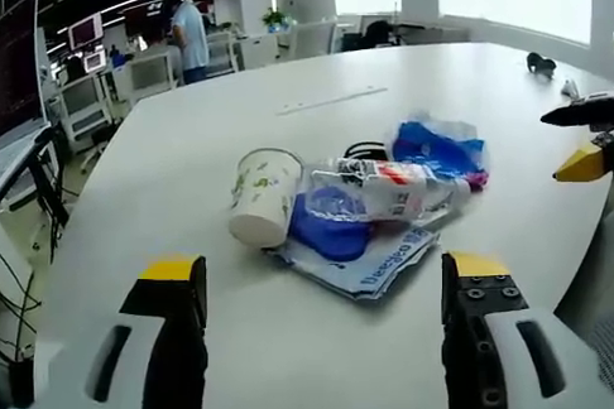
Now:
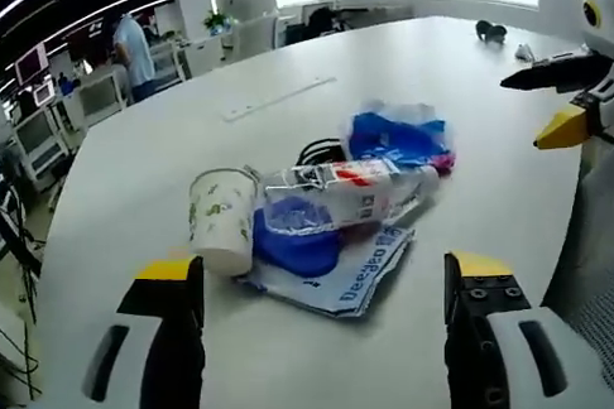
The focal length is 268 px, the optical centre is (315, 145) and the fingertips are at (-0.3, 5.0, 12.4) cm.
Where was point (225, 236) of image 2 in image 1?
[267, 207]
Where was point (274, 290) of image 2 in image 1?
[301, 266]
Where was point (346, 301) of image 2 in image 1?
[367, 284]
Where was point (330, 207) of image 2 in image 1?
[366, 200]
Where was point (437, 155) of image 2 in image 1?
[472, 172]
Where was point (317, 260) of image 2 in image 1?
[346, 247]
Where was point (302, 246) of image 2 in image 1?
[334, 232]
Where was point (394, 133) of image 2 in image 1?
[436, 146]
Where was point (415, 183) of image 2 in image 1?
[448, 192]
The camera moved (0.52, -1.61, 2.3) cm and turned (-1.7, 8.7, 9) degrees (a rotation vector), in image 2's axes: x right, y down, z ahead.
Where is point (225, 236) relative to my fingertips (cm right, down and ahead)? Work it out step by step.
Same point in image 1: (267, 207)
Lens distortion: too large to triangulate
Depth by eye ≈ 19.2 cm
Right of the camera ≈ -7.0 cm
Down from the camera ≈ 7.1 cm
Offset = (right, down, depth) − fingertips = (-7.0, 7.1, 19.2) − (-0.3, 5.0, 12.4) = (-6.7, 2.1, 6.8) cm
Would closing now pinch that exact spot? no
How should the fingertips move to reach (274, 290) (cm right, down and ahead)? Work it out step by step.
Same point in image 1: (301, 266)
Lens distortion: too large to triangulate
Depth by eye ≈ 19.5 cm
Right of the camera ≈ -3.3 cm
Down from the camera ≈ 11.9 cm
Offset = (right, down, depth) − fingertips = (-3.3, 11.9, 19.5) − (-0.3, 5.0, 12.4) = (-3.0, 6.9, 7.1) cm
Would closing now pinch that exact spot? no
